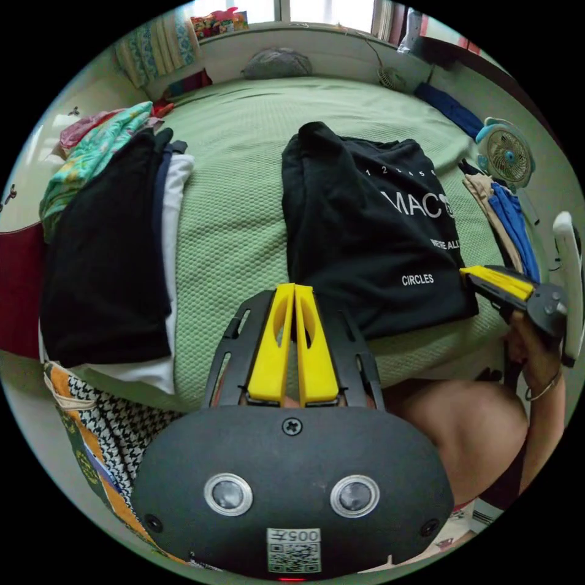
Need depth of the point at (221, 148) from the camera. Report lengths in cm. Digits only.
25
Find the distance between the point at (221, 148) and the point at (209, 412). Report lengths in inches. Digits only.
16
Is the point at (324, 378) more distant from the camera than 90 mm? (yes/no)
No.
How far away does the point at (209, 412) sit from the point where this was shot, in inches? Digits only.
2
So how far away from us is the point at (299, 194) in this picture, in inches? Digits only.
8
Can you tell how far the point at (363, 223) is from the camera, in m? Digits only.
0.19
